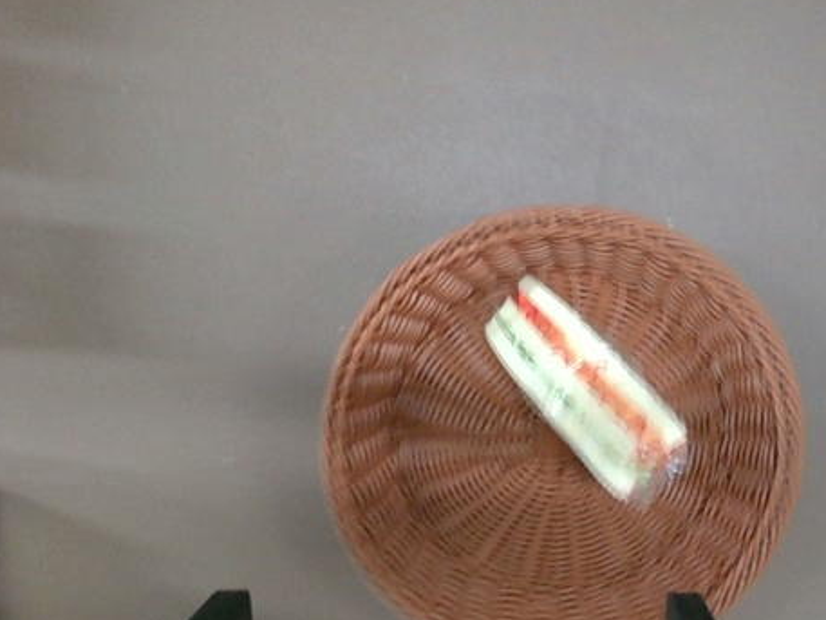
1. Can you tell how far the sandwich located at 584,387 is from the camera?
38.2 centimeters
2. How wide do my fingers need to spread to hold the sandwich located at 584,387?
5.4 centimeters
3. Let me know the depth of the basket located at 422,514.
48.3 centimeters
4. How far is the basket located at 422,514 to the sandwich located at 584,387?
16.9 centimeters
